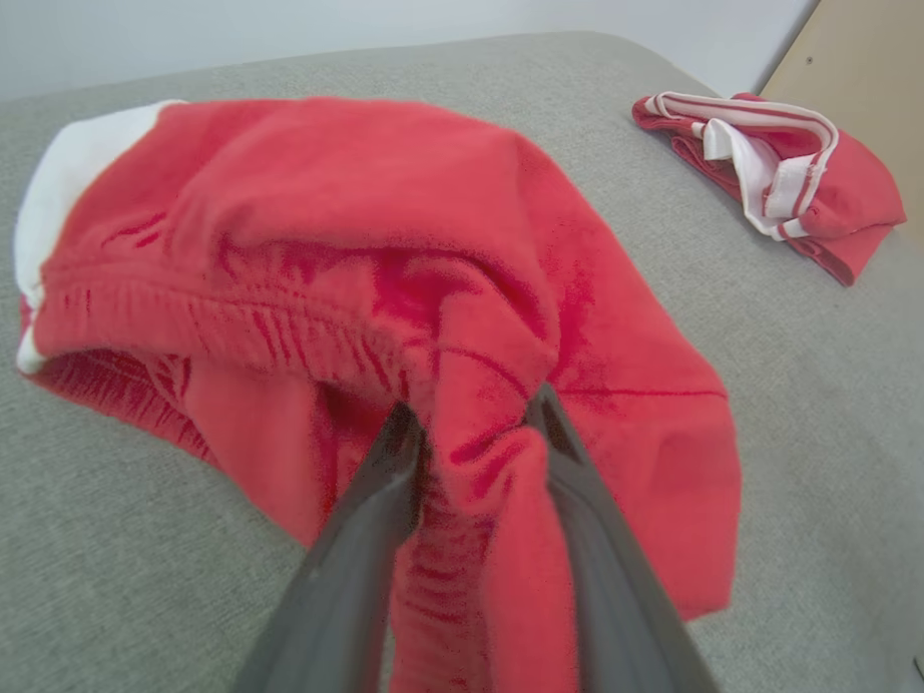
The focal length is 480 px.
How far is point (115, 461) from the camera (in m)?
0.141
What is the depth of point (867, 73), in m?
0.884
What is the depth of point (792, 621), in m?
0.181
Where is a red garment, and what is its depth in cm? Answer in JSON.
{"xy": [812, 183], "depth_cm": 26.8}
